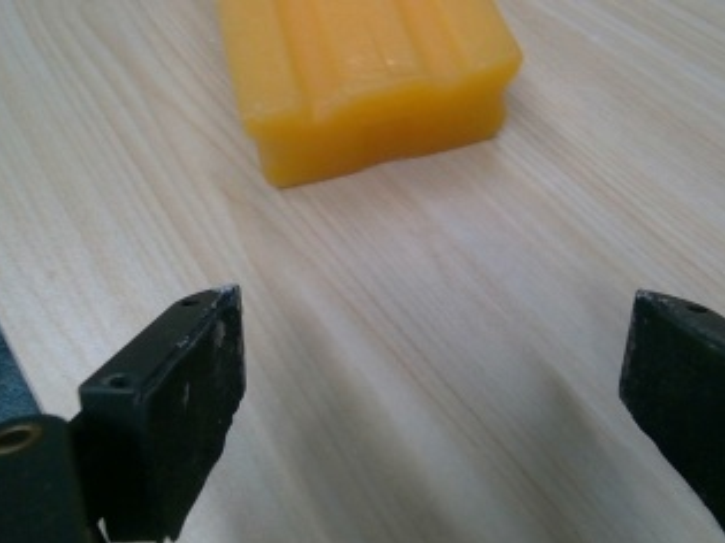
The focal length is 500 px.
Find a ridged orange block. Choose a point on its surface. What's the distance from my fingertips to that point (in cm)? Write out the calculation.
Where the fingertips would meet: pixel (423, 304), depth ≈ 11.2 cm
Ridged orange block: pixel (371, 77), depth ≈ 12.3 cm
Forward = object depth − fingertip depth = 12.3 − 11.2 = 1.1 cm
Right of the fingertips ≈ -1.2 cm
Down from the fingertips ≈ -5.6 cm
Straight-line distance = √(forward² + right² + down²) = √(1.1² + (-1.2)² + (-5.6)²) = 5.8 cm
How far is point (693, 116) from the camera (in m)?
0.15
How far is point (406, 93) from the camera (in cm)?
12.3
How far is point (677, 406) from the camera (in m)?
0.08
